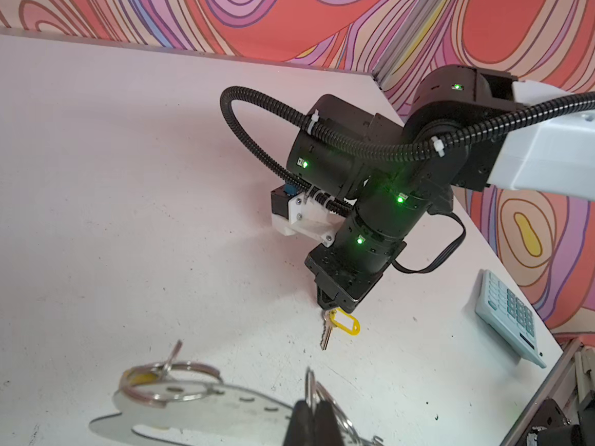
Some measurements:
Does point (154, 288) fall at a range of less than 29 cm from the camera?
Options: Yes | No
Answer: No
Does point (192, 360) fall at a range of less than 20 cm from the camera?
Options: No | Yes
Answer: No
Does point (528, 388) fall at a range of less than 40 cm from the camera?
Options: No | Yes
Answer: No
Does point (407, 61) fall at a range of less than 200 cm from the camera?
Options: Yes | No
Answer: Yes
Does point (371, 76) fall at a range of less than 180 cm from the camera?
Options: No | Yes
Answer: Yes
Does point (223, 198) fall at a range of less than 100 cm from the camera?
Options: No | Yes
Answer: Yes
